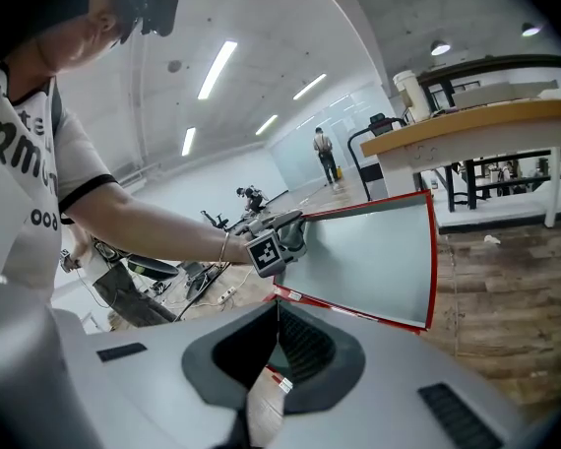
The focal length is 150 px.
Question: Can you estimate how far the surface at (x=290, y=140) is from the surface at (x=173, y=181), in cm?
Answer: Approximately 441.6 centimetres.

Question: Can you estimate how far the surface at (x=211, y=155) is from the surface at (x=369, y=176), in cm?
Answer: Approximately 493.4 centimetres.

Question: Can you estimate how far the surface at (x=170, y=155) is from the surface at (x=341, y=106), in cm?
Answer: Approximately 543.5 centimetres.

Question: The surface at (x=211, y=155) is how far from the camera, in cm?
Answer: 448.1 centimetres.

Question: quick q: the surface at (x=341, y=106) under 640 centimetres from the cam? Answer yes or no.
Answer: Yes

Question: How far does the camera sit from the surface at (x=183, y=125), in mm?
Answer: 3196 millimetres or so.

